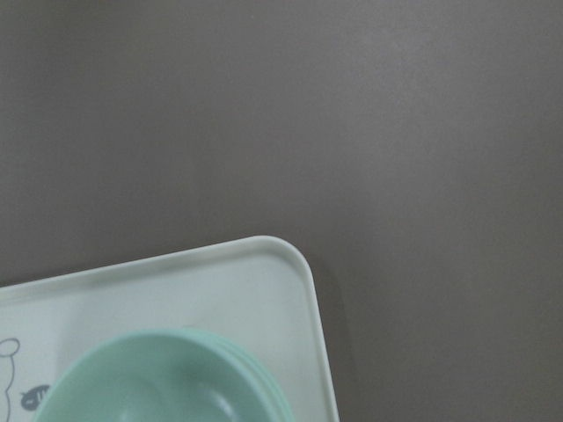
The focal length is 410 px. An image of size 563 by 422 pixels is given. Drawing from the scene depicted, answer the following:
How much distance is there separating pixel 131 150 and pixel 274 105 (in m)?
0.117

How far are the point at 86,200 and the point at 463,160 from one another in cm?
27.8

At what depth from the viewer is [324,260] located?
0.278 metres

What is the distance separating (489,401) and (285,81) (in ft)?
0.844

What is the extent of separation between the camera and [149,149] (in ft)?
1.033

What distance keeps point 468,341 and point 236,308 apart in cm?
15.1

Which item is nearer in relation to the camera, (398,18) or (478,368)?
(478,368)

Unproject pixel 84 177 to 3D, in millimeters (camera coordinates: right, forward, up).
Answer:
(-154, 317, 25)

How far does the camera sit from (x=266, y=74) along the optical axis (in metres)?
0.316

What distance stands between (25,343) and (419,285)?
10.98 inches

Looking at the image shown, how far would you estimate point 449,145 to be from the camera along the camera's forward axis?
285 millimetres

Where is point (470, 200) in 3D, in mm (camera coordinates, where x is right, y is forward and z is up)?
(127, 275, 6)

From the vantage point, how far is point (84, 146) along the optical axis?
0.323 metres

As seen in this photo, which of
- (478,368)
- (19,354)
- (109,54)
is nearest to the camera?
(478,368)

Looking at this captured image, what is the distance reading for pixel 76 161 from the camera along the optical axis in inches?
12.62

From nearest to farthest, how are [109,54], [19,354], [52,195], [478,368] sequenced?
[478,368], [19,354], [52,195], [109,54]

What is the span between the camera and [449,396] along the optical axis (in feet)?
0.822

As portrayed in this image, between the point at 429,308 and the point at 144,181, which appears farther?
the point at 144,181

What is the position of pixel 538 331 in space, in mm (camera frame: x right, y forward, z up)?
(159, 252, -76)

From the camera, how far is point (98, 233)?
0.999ft

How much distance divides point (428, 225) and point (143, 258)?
0.663ft

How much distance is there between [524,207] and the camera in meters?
0.269

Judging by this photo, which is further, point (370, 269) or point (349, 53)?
point (349, 53)
